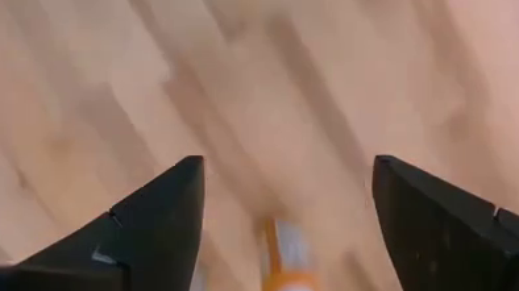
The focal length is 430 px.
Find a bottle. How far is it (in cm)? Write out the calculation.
Location: (290, 285)
Edges: (262, 285), (313, 278)
Span in pixels = √((313 − 262)² + (285 − 278)²) = 51 px
Physical span ≈ 3.1 cm
Distance from the camera = focal length × physical span / span in pixels = 430 × 3.1 / 51 = 26.1 cm
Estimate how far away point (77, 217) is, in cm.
31.2
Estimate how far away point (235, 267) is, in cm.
32.6
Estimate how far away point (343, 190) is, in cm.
31.8
